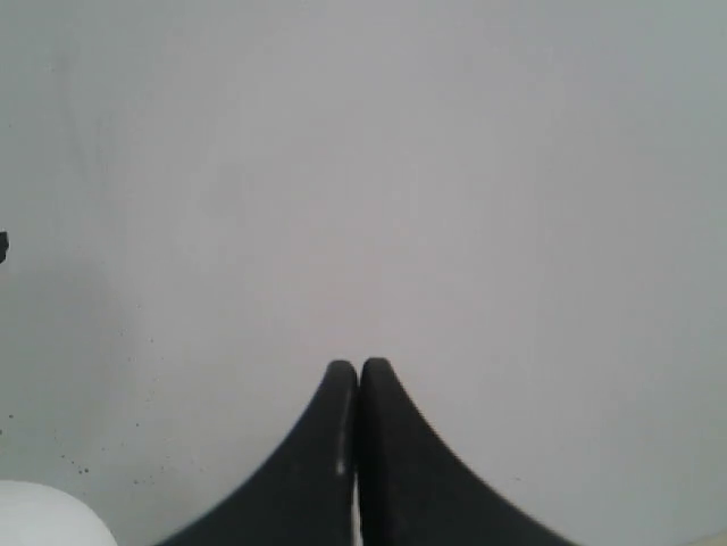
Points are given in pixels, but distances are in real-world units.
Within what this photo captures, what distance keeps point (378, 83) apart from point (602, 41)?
26.2 centimetres

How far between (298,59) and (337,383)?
2.198 feet

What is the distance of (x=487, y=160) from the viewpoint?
2.192 feet

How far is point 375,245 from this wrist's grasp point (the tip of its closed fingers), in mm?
569

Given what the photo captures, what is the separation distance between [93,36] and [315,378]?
546 mm

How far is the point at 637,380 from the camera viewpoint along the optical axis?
2.052 feet

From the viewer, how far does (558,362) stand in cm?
64.2

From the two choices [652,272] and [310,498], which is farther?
[652,272]

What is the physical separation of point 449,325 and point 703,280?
11.01 inches

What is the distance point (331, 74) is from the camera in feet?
2.317

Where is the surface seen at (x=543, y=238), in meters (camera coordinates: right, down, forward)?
(0.211, -0.011, 0.652)

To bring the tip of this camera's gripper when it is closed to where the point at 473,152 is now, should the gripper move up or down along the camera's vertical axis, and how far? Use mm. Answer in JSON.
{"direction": "up", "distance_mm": 145}

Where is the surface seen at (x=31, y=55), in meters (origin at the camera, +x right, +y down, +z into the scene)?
(-0.459, -0.267, 0.784)

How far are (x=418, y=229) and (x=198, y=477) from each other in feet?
1.376

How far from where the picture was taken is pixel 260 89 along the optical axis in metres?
0.723

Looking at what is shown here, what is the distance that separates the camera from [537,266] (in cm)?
65.1

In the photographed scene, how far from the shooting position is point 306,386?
695 millimetres

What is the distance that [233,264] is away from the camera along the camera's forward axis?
0.720m

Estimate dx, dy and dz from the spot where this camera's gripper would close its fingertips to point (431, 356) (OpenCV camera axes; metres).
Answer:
(0.083, 0.098, 0.548)

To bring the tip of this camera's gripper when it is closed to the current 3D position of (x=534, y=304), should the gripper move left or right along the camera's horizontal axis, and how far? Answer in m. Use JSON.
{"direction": "right", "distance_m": 0.200}

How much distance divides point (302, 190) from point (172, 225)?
0.182 meters

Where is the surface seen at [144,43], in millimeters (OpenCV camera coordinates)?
(-290, -271, 753)

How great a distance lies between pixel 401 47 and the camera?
69.1cm
